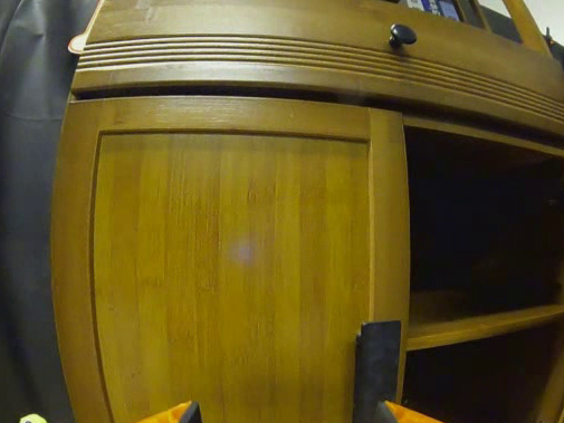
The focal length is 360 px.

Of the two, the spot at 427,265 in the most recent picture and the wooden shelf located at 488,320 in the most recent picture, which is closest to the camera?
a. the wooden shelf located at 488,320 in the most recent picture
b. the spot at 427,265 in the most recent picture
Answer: a
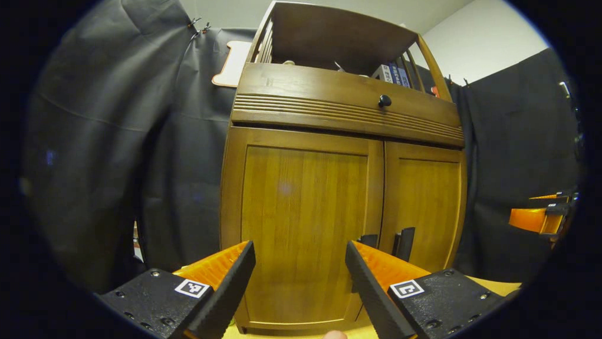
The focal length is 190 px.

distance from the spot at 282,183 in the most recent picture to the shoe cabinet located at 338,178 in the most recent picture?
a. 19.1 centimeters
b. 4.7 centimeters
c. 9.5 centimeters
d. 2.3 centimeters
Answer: c
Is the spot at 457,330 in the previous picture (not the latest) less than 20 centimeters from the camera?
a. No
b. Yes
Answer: a
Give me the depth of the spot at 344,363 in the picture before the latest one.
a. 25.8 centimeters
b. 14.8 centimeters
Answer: a
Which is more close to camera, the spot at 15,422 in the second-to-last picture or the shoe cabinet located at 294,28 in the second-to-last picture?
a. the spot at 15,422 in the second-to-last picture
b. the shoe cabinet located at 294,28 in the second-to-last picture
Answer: b
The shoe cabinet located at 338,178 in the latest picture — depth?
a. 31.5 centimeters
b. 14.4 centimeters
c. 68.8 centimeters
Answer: a
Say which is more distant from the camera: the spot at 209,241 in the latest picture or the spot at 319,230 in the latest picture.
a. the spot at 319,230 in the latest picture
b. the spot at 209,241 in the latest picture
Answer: b
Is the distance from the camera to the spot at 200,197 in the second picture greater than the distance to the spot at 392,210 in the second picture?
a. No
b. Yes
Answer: b
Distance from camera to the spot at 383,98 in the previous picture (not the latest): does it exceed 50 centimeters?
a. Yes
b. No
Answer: b
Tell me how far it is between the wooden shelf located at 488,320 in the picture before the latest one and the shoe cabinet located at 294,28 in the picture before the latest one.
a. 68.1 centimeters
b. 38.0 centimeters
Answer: b
